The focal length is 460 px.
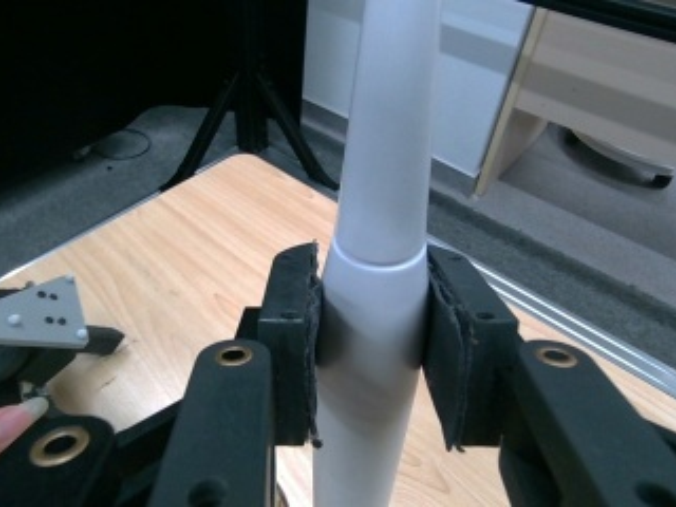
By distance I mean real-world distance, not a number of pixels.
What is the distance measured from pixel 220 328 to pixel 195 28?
1.587 meters

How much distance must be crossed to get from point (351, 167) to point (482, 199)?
1516 millimetres

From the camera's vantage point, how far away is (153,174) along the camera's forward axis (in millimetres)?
1579

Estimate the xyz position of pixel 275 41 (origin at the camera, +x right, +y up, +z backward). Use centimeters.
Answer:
(-19.3, 65.7, -141.0)

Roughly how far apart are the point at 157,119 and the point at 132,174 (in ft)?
1.179

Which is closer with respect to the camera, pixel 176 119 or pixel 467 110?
pixel 467 110

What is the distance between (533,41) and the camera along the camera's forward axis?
45.59 inches

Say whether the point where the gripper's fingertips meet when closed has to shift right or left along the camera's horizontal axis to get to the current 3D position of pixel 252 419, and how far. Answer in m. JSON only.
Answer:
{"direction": "left", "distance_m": 0.017}

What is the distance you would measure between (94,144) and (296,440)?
186.8cm

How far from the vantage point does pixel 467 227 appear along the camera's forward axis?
4.650ft

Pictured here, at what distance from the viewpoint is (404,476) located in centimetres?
32.7

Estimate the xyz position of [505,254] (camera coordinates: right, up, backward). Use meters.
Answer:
(0.487, -0.003, -1.345)

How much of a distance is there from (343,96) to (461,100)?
0.453m

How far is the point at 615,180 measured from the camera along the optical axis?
162.3 centimetres

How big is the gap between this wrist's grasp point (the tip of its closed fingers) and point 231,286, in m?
0.345

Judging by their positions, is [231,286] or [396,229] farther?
[231,286]

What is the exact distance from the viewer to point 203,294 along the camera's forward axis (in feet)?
1.414

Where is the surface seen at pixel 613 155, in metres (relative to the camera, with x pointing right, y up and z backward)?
(0.954, 0.340, -1.603)

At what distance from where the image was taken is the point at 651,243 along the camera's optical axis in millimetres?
1402

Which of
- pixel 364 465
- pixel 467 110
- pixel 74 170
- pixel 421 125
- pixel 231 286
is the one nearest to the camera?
pixel 421 125

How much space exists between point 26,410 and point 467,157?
1402 mm

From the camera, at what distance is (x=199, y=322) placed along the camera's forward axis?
0.408 meters

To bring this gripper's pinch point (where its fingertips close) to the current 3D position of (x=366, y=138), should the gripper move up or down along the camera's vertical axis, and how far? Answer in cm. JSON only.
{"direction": "up", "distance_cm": 2.5}

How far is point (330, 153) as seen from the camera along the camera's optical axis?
5.496 ft

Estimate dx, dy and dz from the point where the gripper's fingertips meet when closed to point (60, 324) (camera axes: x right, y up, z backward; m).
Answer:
(-0.164, -0.034, -0.143)

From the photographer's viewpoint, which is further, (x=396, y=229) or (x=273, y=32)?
(x=273, y=32)

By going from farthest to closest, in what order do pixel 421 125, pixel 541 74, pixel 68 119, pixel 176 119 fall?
pixel 176 119 > pixel 68 119 > pixel 541 74 > pixel 421 125
